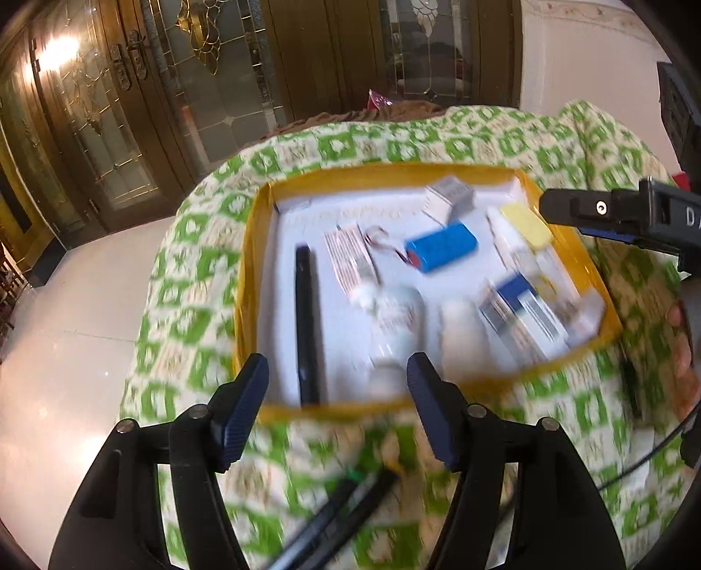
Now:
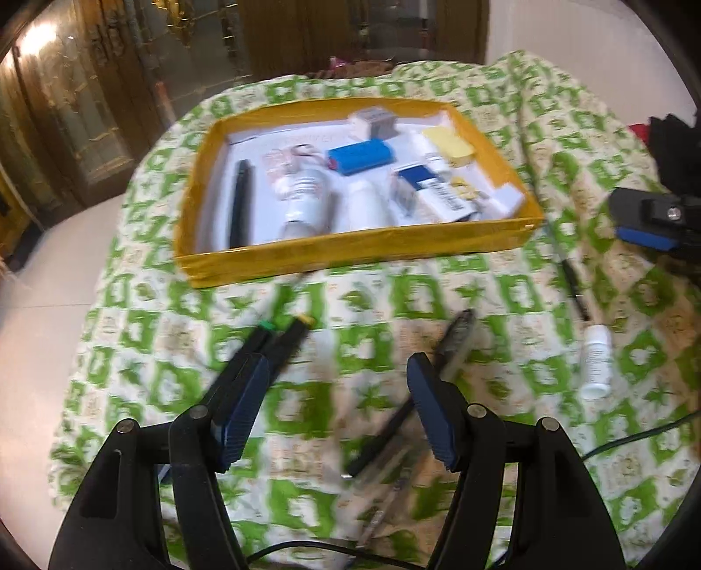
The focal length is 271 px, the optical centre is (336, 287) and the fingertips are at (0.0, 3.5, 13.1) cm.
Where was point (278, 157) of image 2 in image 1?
[345, 244]
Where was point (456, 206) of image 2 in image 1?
[553, 332]
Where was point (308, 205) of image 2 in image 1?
[402, 341]
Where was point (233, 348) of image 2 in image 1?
[317, 498]
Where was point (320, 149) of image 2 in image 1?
[393, 235]
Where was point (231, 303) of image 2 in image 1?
[311, 447]
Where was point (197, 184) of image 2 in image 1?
[249, 279]
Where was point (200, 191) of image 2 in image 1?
[253, 289]
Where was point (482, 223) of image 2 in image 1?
[574, 351]
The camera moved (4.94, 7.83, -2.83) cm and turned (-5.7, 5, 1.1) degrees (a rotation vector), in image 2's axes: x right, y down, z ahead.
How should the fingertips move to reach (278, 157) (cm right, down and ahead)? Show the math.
Same point in image 1: (345, 244)
Lens distortion: too large to triangulate
Estimated depth ≈ 26.3 cm
Right of the camera ≈ -6.3 cm
Down from the camera ≈ -14.0 cm
From the fingertips = (right, down, depth) - fingertips = (-6.3, -14.0, 26.3) - (0.0, 3.5, 13.1) = (-6.3, -17.5, 13.2) cm
Between the fingers? no
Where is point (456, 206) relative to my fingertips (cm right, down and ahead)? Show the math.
Same point in image 1: (553, 332)
Lens distortion: too large to triangulate
Estimated depth ≈ 19.3 cm
Right of the camera ≈ 9.5 cm
Down from the camera ≈ -6.4 cm
From the fingertips = (right, down, depth) - fingertips = (9.5, -6.4, 19.3) - (0.0, 3.5, 13.1) = (9.5, -9.9, 6.2) cm
Between the fingers? no
